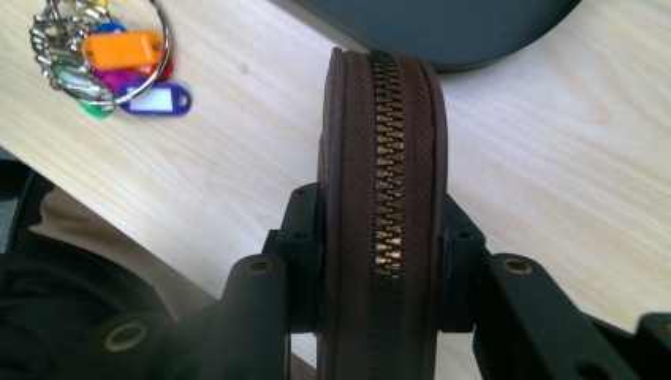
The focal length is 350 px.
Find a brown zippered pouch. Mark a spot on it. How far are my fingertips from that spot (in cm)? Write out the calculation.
Where the fingertips would meet: at (362, 209), depth: about 11.2 cm
Brown zippered pouch: at (383, 144), depth: about 7.5 cm
Forward = object depth - fingertip depth = 7.5 - 11.2 = -3.7 cm
Right of the fingertips: about 0.2 cm
Down from the fingertips: about -1.6 cm
Distance = sqrt(forward^2 + right^2 + down^2) = sqrt((-3.7)^2 + 0.2^2 + (-1.6)^2) = 4.0 cm
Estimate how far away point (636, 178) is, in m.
0.20
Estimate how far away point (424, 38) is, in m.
0.20
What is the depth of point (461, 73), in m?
0.20
